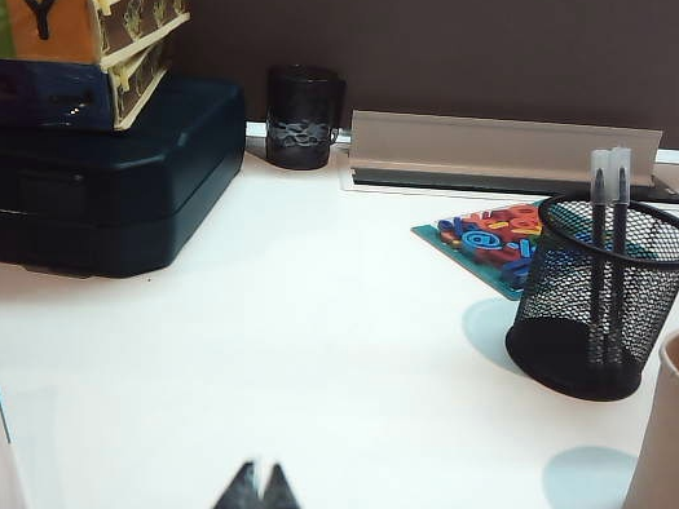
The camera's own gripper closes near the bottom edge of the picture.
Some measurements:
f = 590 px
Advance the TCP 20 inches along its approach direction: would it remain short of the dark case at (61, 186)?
no
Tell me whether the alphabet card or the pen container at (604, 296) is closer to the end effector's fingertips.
pen container
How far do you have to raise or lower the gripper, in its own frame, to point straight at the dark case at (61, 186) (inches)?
down 2.9
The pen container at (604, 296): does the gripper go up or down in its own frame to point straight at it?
down
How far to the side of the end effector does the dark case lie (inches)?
left 6.5
